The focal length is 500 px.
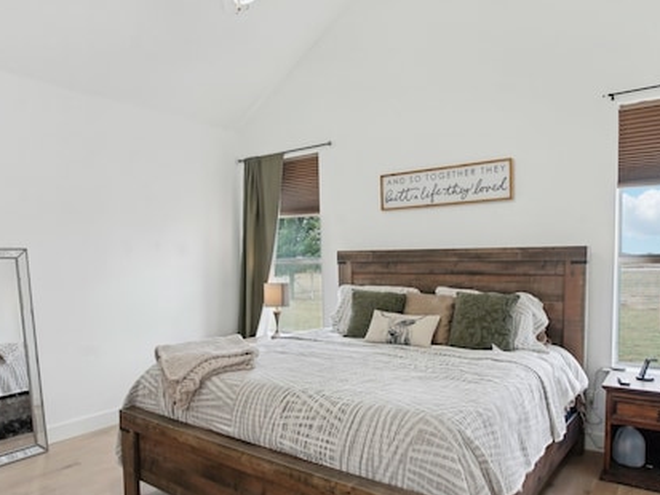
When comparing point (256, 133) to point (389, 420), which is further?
point (256, 133)

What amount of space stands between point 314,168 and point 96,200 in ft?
6.22

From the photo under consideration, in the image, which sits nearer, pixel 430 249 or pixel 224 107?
pixel 430 249

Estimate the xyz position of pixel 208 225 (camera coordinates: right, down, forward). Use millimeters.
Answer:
(-1191, -215, 4944)

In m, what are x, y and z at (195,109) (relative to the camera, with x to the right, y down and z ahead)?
(-1.25, -1.29, 4.67)

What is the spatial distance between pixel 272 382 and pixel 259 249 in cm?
276

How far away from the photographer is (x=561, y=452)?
290 cm

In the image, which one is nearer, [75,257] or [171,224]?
[75,257]

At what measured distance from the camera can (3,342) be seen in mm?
3457

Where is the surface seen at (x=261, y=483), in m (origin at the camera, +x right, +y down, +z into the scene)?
(-0.29, 1.01, 2.18)

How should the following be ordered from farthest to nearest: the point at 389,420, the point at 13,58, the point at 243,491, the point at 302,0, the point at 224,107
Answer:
the point at 224,107 > the point at 302,0 > the point at 13,58 > the point at 243,491 > the point at 389,420

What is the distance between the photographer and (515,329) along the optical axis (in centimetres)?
306

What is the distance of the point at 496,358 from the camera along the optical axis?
8.98ft

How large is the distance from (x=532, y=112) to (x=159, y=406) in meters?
3.03

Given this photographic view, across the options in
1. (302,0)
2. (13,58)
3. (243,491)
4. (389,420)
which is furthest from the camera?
(302,0)

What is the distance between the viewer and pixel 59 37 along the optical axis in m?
3.40

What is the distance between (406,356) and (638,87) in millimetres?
2202

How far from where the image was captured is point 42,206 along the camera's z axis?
145 inches

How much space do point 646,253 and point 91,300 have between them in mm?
4002

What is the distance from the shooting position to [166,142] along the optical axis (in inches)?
179

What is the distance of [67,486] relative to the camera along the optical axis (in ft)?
9.85

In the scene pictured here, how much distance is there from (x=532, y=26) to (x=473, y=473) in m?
3.03

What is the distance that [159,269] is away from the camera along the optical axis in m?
4.49
